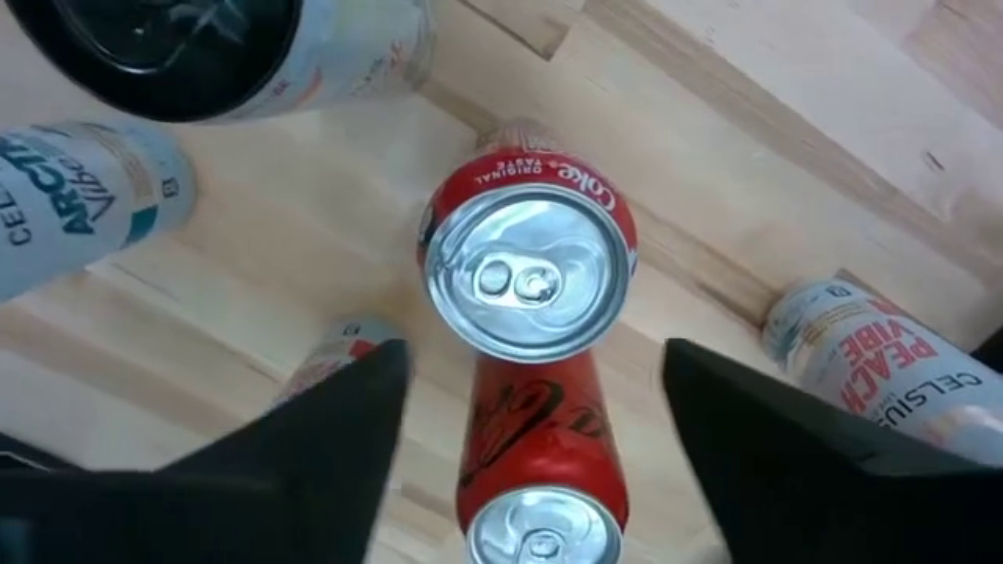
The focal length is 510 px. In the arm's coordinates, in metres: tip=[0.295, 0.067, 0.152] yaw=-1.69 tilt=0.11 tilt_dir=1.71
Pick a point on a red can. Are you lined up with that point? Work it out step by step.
Red can: pixel (530, 282)
Spot straight below the gripper: (550, 304)
Offset right in the image ~ -0.005 m
Offset up in the image ~ 0.006 m
Image right, in the arm's axes = (cos(yaw), sin(yaw)) = (cos(-1.69), sin(-1.69)) = (-0.119, -0.993)
Image up, in the arm's axes = (-sin(yaw), cos(yaw)) = (0.993, -0.119)
Move = offset right * image right + offset up * image up = -0.005 * (-0.119, -0.993) + 0.006 * (0.993, -0.119) = (0.007, 0.004) m
Target = tip + move = (0.295, 0.067) + (0.007, 0.004) = (0.302, 0.071) m
Distance to move = sqrt(0.007**2 + 0.004**2) = 0.008 m
Lined up (within 0.02 m)? 0.008 < 0.02, so yes
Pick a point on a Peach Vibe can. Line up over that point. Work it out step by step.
Peach Vibe can: pixel (862, 364)
Spot straight below the gripper: (550, 304)
Offset right in the image ~ 0.127 m
Offset up in the image ~ -0.049 m
Image right, in the arm's axes = (cos(yaw), sin(yaw)) = (cos(-1.69), sin(-1.69)) = (-0.119, -0.993)
Image up, in the arm's axes = (-sin(yaw), cos(yaw)) = (0.993, -0.119)
Move = offset right * image right + offset up * image up = 0.127 * (-0.119, -0.993) + (-0.049) * (0.993, -0.119) = (-0.064, -0.120) m
Target = tip + move = (0.295, 0.067) + (-0.064, -0.120) = (0.231, -0.053) m
Distance to move = sqrt((-0.064)**2 + (-0.120)**2) = 0.136 m
Lined up to begin with (within 0.02 m)? 0.136 >= 0.02, so no
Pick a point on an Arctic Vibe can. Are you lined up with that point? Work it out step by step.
Arctic Vibe can: pixel (79, 204)
Spot straight below the gripper: (550, 304)
Offset right in the image ~ -0.172 m
Offset up in the image ~ 0.014 m
Image right, in the arm's axes = (cos(yaw), sin(yaw)) = (cos(-1.69), sin(-1.69)) = (-0.119, -0.993)
Image up, in the arm's axes = (-sin(yaw), cos(yaw)) = (0.993, -0.119)
Move = offset right * image right + offset up * image up = -0.172 * (-0.119, -0.993) + 0.014 * (0.993, -0.119) = (0.034, 0.169) m
Target = tip + move = (0.295, 0.067) + (0.034, 0.169) = (0.329, 0.236) m
Distance to move = sqrt(0.034**2 + 0.169**2) = 0.172 m
Lined up (within 0.02 m)? 0.172 >= 0.02, so no
